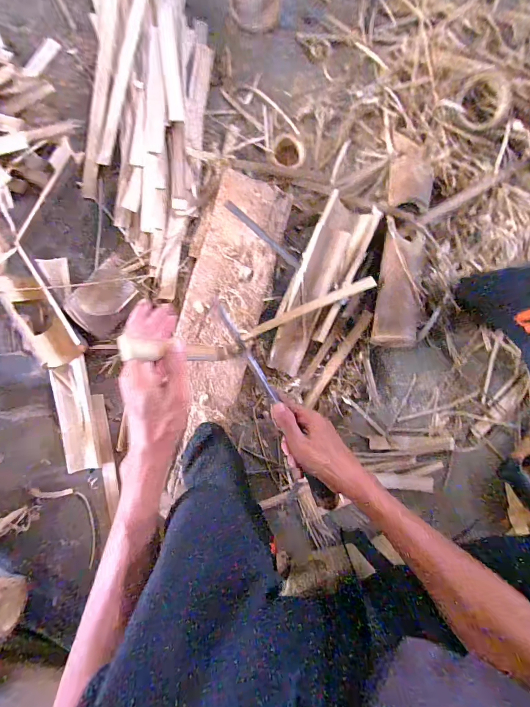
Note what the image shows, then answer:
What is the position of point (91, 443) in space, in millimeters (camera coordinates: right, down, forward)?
(-281, 146, 564)

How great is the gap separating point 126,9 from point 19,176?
1.056ft

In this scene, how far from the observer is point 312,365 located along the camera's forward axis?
57.8 centimetres

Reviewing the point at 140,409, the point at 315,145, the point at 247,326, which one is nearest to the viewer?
the point at 140,409

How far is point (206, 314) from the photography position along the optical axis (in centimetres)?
54.1

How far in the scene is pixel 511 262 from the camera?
0.613 meters

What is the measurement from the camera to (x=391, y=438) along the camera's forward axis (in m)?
0.608

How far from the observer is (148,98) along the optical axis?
0.559m

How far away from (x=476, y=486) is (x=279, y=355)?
41.0 centimetres

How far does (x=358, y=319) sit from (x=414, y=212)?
20.2cm

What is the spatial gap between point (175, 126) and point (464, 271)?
0.548 m

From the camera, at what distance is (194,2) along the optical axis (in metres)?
0.591

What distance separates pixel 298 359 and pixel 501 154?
1.580ft

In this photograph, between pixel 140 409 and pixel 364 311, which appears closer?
pixel 140 409

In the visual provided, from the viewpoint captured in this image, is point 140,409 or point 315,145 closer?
point 140,409

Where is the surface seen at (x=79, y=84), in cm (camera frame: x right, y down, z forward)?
(-31.1, -45.1, 58.4)

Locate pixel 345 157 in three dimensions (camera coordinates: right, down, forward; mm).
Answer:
(141, -340, 605)

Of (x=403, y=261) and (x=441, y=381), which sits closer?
(x=403, y=261)

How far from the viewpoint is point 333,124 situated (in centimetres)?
60.7

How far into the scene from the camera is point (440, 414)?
61.3 cm

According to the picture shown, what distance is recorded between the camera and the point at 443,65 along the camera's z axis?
56.8 centimetres

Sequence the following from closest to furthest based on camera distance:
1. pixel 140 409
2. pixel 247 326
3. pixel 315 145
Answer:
pixel 140 409, pixel 247 326, pixel 315 145

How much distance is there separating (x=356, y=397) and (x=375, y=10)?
677mm
